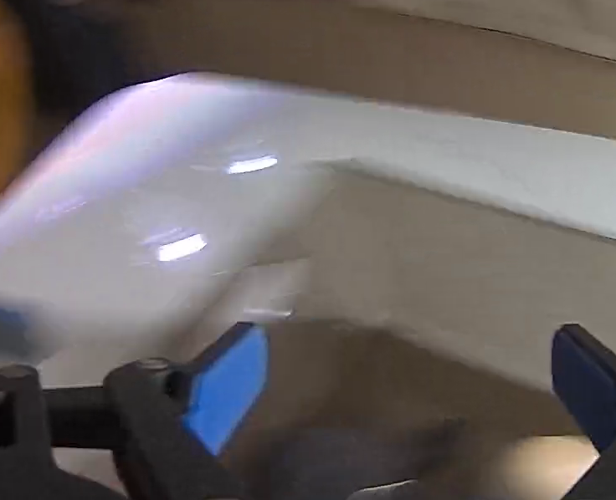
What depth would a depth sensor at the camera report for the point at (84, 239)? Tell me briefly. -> Maybe 0.593m.
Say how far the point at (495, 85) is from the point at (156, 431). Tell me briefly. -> 1.051m or so.
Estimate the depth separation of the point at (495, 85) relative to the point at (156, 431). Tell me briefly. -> About 0.944m further away.
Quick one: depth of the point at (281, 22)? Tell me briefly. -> Looks like 1.199m.
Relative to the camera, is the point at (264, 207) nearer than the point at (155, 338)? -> Nope
